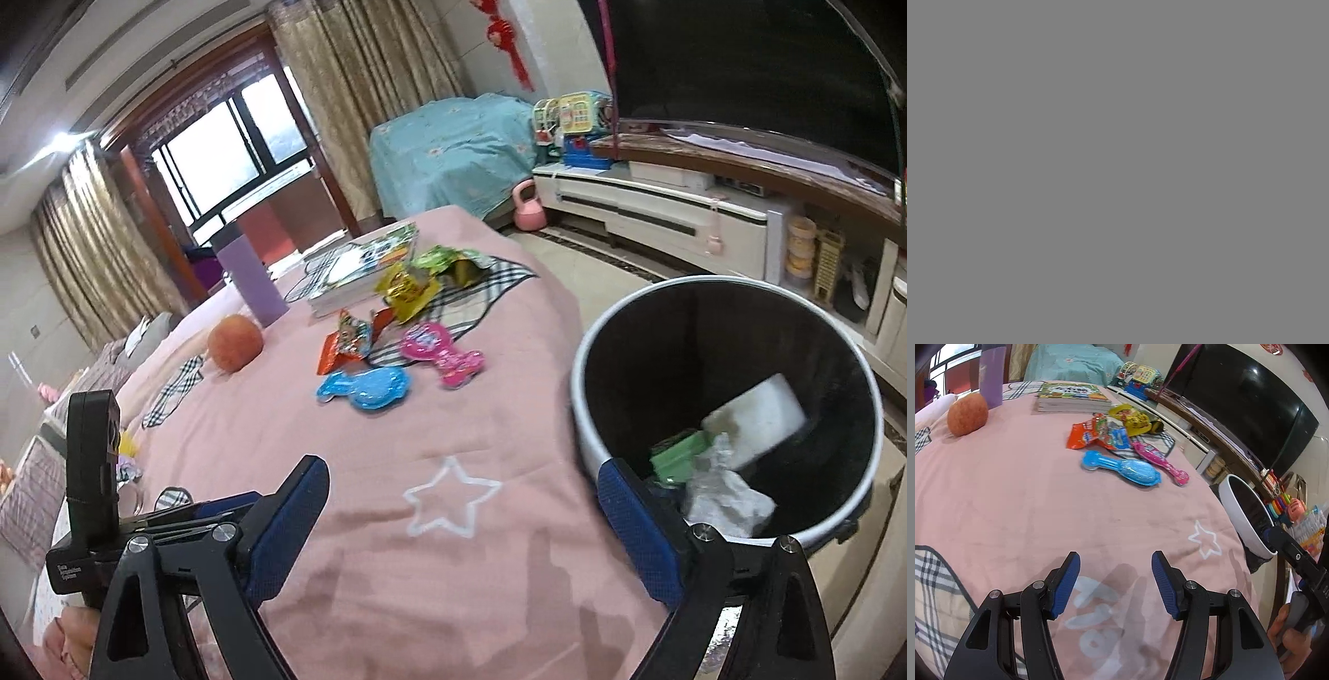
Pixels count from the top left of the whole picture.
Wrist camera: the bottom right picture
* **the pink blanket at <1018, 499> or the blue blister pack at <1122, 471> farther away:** the blue blister pack
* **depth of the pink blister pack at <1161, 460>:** 22 cm
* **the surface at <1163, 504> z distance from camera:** 18 cm
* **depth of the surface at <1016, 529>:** 12 cm
